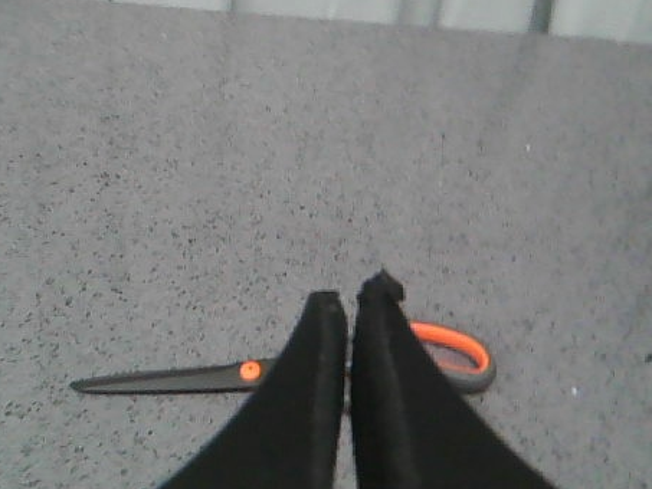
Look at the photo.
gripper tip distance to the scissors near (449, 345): 270 mm
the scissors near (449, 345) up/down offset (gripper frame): down: 158 mm
